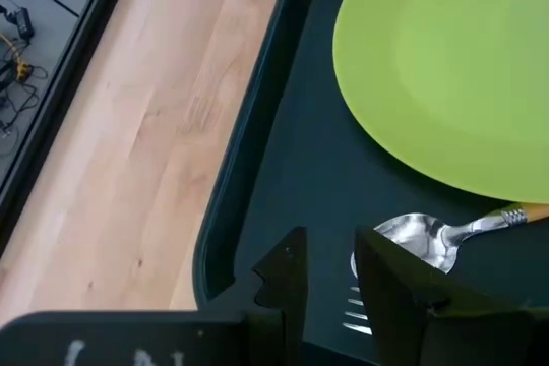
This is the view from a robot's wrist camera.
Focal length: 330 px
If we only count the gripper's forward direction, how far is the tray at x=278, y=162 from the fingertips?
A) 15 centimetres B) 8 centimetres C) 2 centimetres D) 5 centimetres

A

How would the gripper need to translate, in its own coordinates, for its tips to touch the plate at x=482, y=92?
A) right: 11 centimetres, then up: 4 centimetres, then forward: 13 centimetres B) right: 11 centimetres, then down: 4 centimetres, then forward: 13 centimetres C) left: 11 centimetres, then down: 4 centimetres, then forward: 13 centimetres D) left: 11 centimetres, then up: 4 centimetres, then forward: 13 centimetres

A

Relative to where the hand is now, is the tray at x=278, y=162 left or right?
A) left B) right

A

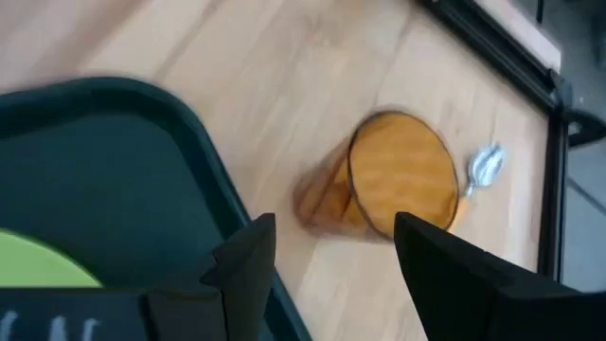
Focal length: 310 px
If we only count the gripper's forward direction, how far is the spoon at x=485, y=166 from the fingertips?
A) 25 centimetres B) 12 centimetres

A

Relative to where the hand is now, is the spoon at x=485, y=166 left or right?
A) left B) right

B

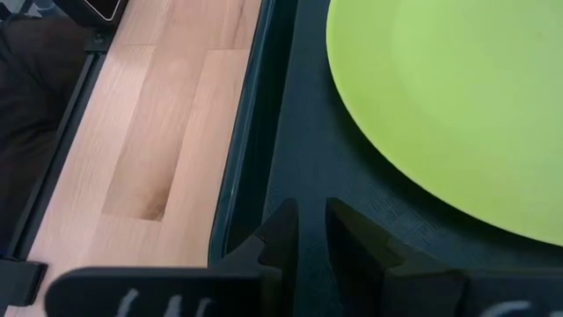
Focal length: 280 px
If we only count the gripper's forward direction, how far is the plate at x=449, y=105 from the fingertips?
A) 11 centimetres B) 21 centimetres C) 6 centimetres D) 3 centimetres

C

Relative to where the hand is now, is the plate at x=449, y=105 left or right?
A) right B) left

A

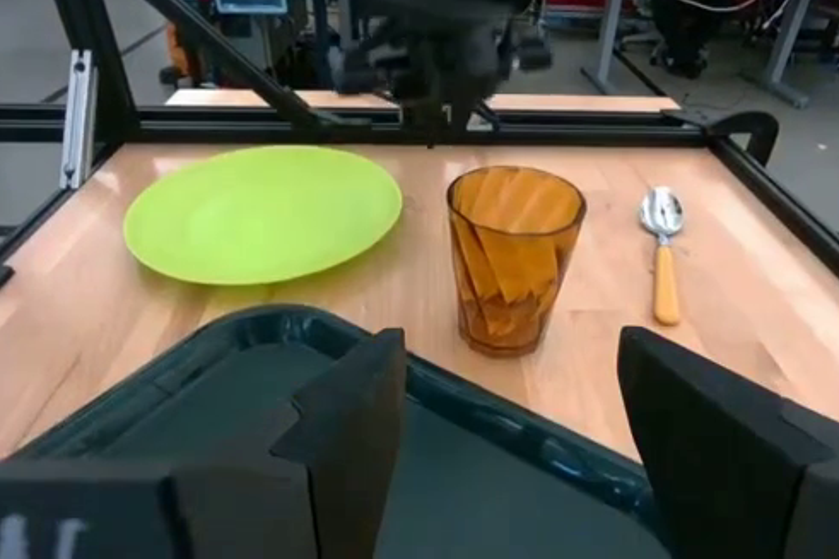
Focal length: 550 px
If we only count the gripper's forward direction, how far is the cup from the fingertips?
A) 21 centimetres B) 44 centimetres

A

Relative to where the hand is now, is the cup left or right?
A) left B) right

B

